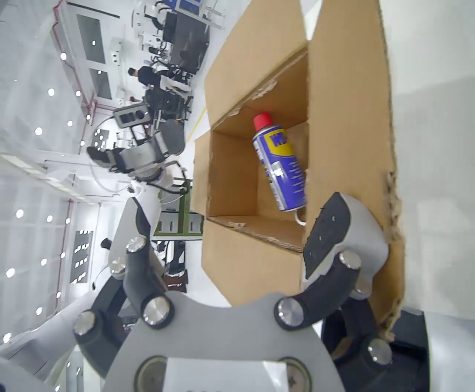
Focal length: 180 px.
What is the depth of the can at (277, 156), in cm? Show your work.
Real size: about 19.6 cm
Edges: (260, 114), (298, 209)
Apparent size = sqrt((298 - 260)^2 + (209 - 114)^2) = 102 px
Distance from the camera = focal length * real size / apparent size = 180 * 19.6 / 102 = 34.6 cm
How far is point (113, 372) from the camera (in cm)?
4.4
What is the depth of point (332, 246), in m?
0.076
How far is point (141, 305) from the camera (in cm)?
5.9
